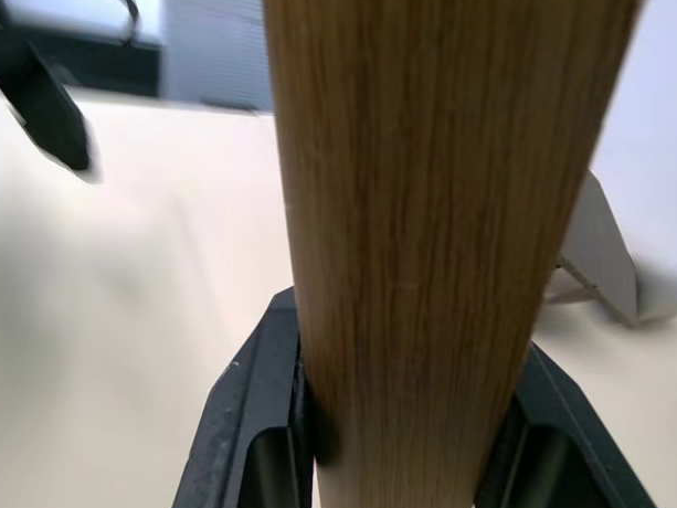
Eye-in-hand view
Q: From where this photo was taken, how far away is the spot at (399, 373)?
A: Around 6.1 centimetres
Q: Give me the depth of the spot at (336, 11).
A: Around 6.1 centimetres
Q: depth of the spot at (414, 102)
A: Around 6.6 centimetres
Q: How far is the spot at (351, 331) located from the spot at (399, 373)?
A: Around 0.9 centimetres
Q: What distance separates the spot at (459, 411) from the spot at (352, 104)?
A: Around 4.9 centimetres
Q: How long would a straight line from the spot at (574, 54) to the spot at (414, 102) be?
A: Around 2.4 centimetres
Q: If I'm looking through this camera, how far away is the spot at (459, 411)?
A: Around 6.4 centimetres
